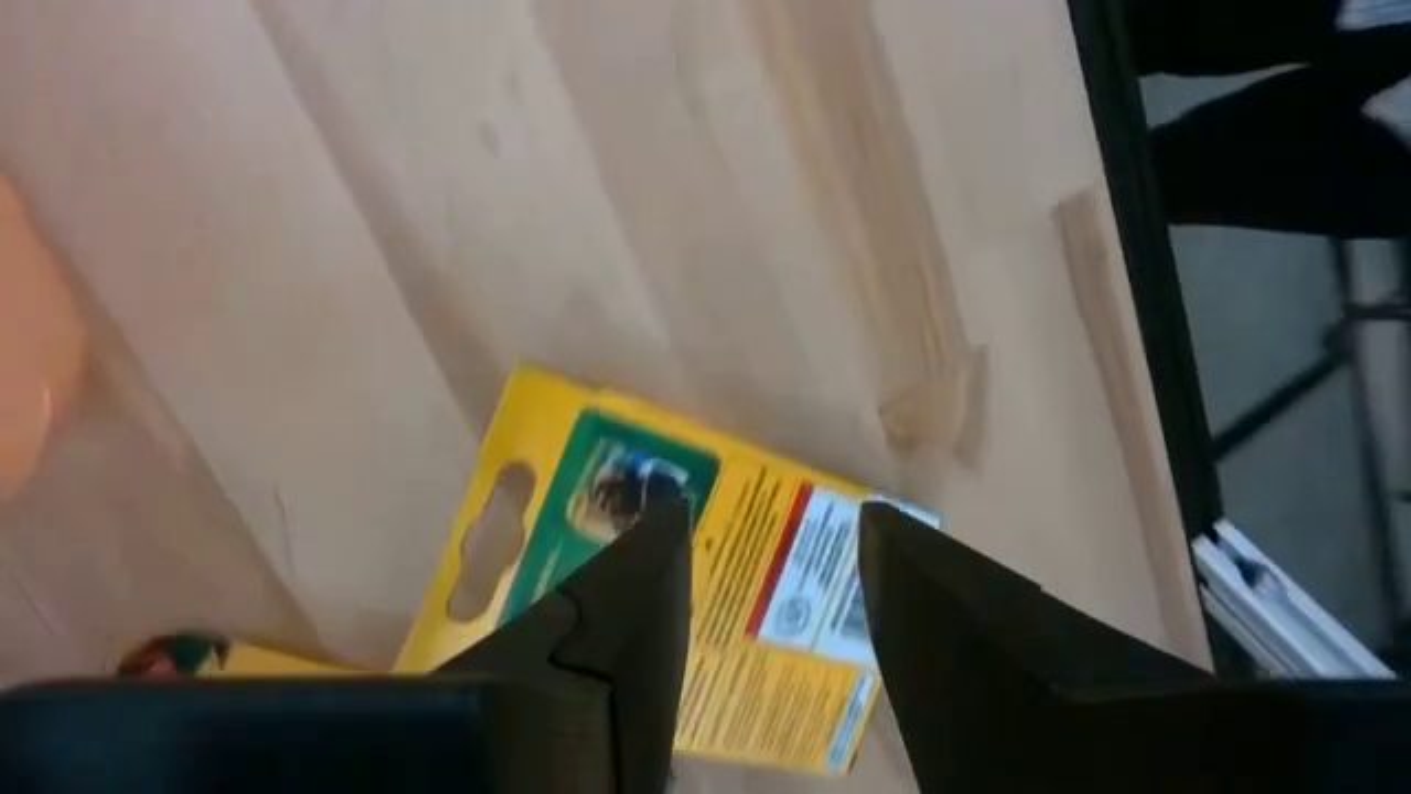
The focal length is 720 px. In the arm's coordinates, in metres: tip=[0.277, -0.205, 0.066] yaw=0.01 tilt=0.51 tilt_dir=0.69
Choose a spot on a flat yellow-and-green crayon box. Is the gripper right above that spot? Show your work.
Flat yellow-and-green crayon box: pixel (741, 578)
Going straight down, the gripper lands at: (683, 491)
Offset right in the image ≈ 0.015 m
Offset up in the image ≈ -0.021 m
Image right, in the arm's axes = (cos(yaw), sin(yaw)) = (cos(0.01), sin(0.01)) = (1.000, 0.010)
Image up, in the arm's axes = (-sin(yaw), cos(yaw)) = (-0.010, 1.000)
Move = offset right × image right + offset up × image up = 0.015 × (1.000, 0.010) + (-0.021) × (-0.010, 1.000) = (0.015, -0.021) m
Goal = tip + move = (0.277, -0.205) + (0.015, -0.021) = (0.292, -0.226) m
Length of the move = √(0.015² + (-0.021)²) = 0.026 m
Lined up (within 0.02 m)? 0.026 ≥ 0.02, so no
